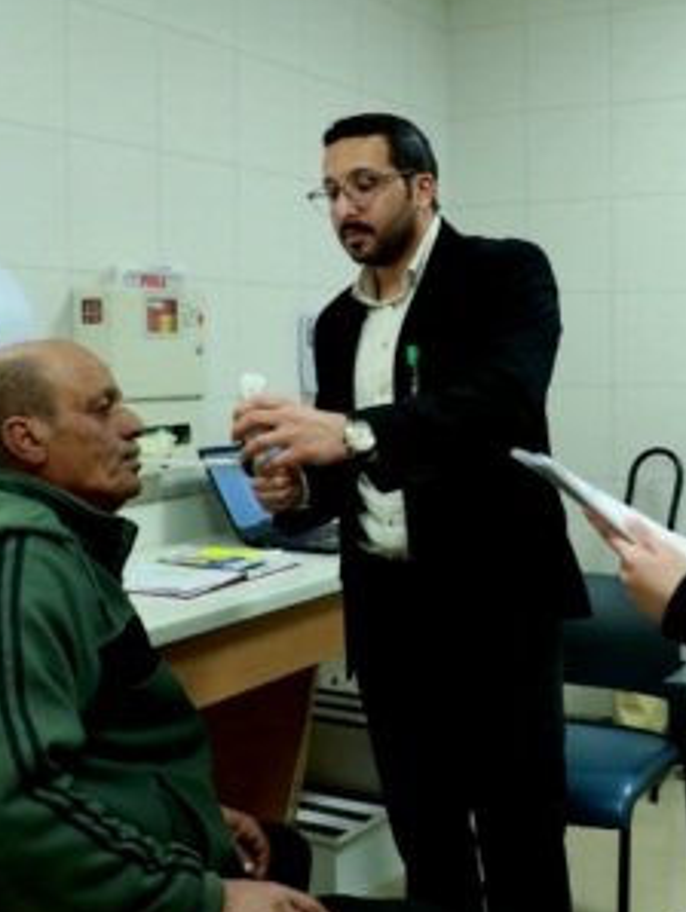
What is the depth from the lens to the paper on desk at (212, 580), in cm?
250.2
